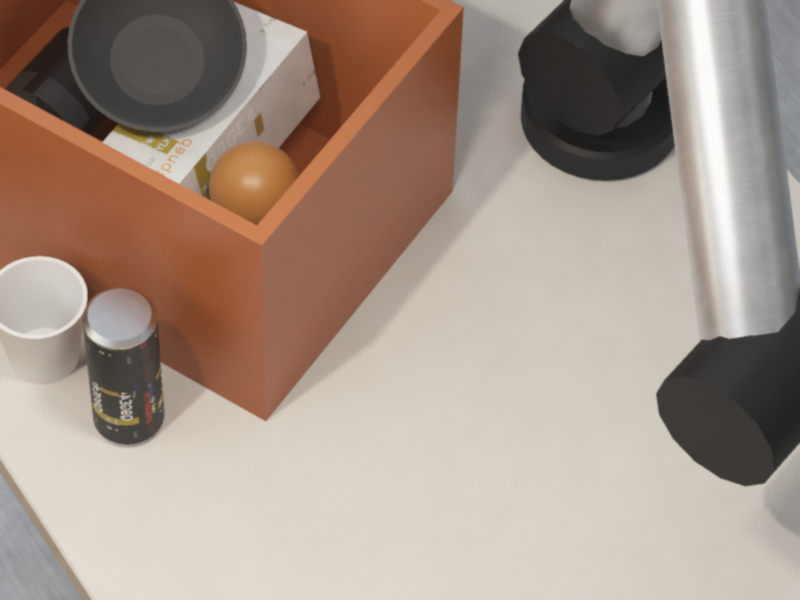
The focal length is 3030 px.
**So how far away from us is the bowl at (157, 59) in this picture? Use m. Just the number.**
2.23

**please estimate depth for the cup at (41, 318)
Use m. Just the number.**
2.28

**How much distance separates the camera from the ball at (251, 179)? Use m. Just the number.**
2.17

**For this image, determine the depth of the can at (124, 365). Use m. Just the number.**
2.15

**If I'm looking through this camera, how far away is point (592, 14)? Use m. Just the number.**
2.27

